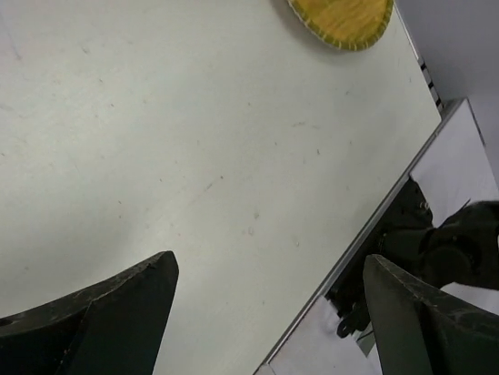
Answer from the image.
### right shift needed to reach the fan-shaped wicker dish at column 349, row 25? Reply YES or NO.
YES.

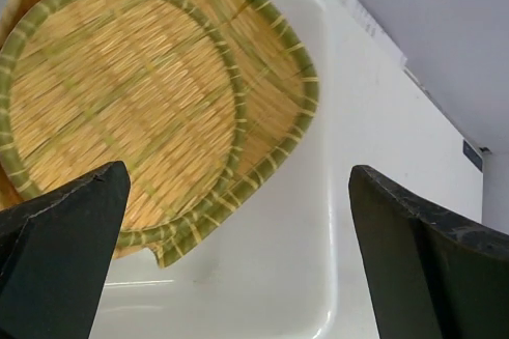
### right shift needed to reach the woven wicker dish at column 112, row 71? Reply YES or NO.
NO.

